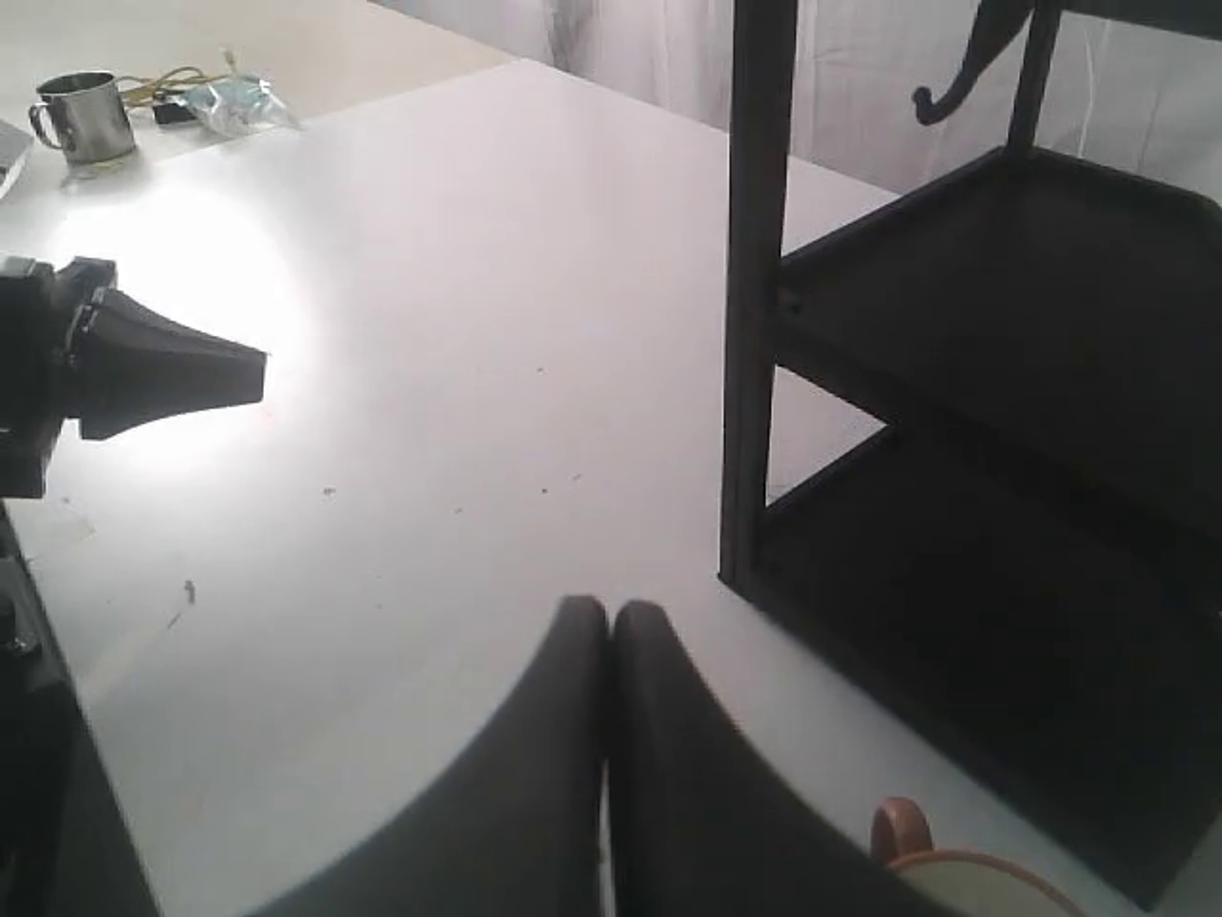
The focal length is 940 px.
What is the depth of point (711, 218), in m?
0.88
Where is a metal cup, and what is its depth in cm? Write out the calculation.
Location: (83, 115)
Edge pixels: (65, 76), (93, 165)
Size in the image = √((93 - 65)² + (165 - 76)²) = 93 px
Actual size ≈ 11.4 cm
Distance from the camera = focal length × actual size / size in the image = 940 × 11.4 / 93 = 115.2 cm
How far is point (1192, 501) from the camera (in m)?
0.29
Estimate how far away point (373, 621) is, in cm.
51.5
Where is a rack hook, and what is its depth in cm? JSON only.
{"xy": [986, 42], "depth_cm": 27.8}
